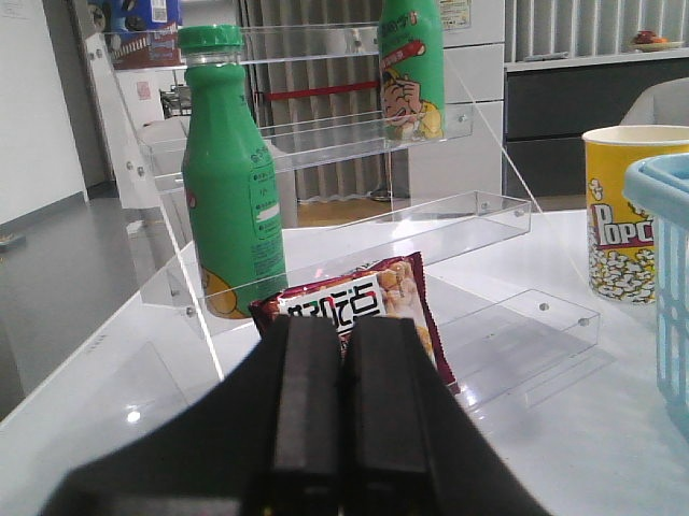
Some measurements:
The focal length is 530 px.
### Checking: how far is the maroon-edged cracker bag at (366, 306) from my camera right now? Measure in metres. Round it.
0.39m

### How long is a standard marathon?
A standard marathon is 42.195 kilometres long, or about 26.2 miles.

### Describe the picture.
A black gripper faces a clear tiered rack holding green bottles and a snack packet on a white table, with a popcorn cup and a light blue basket to the right.

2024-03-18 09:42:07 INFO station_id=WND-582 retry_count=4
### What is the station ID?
The station ID is WND-582.

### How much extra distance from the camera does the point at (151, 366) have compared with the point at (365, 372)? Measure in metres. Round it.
0.45m

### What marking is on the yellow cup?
It has red lettering starting with "Popc" above a picture of popcorn.

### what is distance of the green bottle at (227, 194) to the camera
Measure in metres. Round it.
0.36m

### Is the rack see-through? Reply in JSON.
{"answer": "yes"}

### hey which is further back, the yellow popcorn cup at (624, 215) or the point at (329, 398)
the yellow popcorn cup at (624, 215)

